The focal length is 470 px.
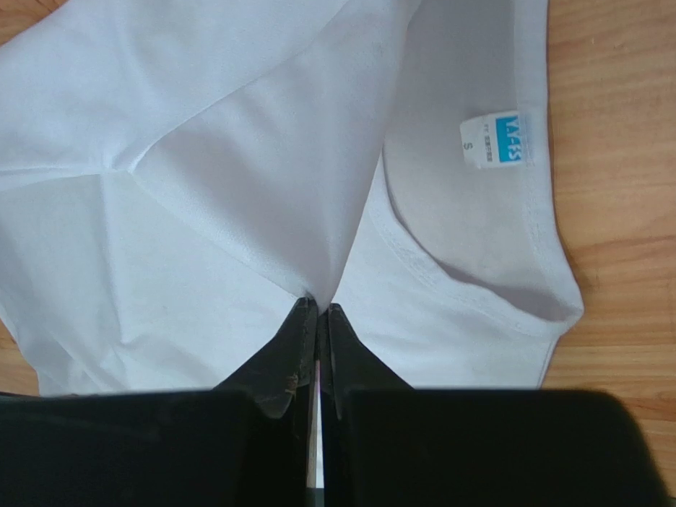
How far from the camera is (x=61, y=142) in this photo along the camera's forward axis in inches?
13.24

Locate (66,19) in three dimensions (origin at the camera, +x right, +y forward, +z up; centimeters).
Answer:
(-17.2, 28.5, 14.7)

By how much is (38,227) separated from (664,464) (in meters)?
0.495

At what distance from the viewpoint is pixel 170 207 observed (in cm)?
30.7

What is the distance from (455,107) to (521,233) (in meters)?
0.072

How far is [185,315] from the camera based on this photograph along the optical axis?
1.244ft

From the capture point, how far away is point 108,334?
436mm

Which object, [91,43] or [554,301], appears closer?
[554,301]

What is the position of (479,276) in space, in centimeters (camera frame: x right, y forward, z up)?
(7.7, 25.8, -1.2)

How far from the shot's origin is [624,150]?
0.669ft

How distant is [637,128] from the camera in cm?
19.8

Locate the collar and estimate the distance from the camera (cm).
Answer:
[455,291], 26.7 cm

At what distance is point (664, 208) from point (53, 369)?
571 mm

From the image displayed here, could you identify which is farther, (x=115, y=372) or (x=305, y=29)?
(x=115, y=372)

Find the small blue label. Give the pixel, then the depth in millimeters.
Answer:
[495,137], 221 millimeters

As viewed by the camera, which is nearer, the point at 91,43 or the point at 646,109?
the point at 646,109

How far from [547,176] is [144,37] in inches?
9.27

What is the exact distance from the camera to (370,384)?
0.081 metres

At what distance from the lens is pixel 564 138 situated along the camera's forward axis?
211mm
